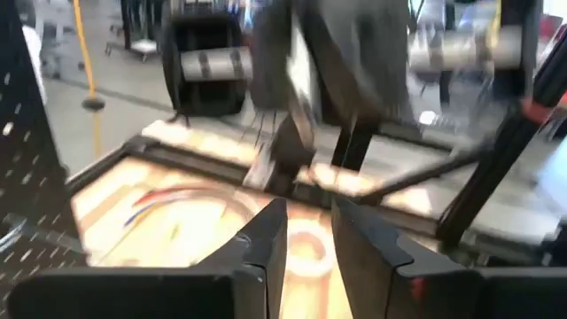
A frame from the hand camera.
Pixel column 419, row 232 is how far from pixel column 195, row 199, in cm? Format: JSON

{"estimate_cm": 47.0}

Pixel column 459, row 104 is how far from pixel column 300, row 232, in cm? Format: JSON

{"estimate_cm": 42.8}

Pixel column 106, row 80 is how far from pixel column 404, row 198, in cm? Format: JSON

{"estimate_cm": 350.2}

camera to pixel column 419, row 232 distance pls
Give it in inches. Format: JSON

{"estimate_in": 23.6}

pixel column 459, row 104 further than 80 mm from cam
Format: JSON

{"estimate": true}

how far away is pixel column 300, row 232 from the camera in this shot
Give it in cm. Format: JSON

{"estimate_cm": 54.1}

